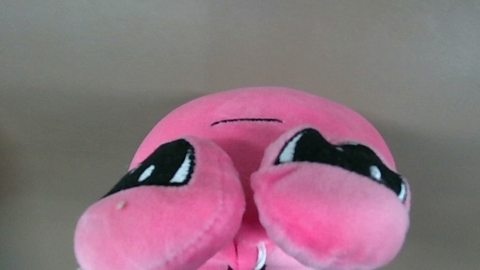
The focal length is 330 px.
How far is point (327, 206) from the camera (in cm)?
12.1
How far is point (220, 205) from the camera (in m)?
0.128
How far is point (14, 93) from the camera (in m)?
0.329
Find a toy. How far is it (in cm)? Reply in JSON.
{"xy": [252, 179], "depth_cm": 14.6}
